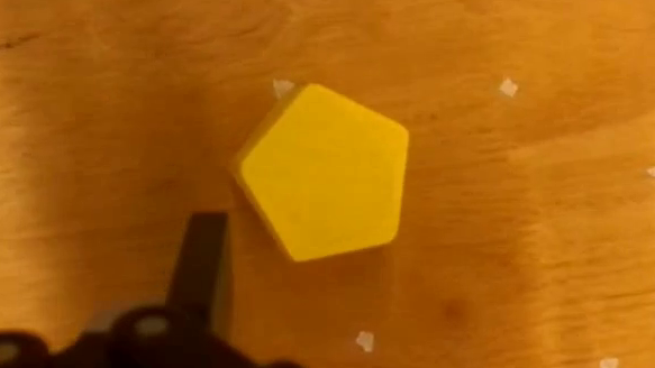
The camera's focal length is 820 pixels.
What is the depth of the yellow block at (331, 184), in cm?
21.2
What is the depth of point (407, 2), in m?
0.237
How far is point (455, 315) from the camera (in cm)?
24.2
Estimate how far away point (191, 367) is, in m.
0.104
